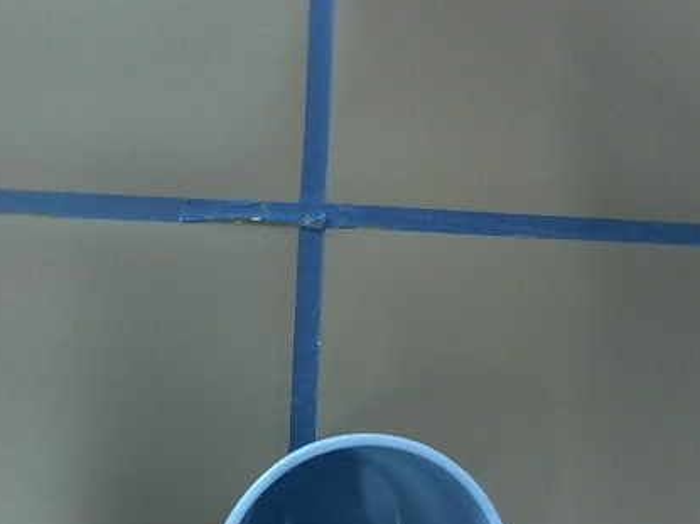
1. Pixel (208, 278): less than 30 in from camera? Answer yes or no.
yes
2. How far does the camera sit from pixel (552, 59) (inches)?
13.7 in
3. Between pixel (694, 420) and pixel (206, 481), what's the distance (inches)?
8.2 in
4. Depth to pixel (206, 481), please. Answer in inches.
12.4 in
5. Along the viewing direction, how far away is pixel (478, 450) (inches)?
12.7 in
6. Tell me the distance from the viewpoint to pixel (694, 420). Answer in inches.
12.9 in
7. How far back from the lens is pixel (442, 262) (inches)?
13.1 in
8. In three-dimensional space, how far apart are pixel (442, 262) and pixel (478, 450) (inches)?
3.2 in
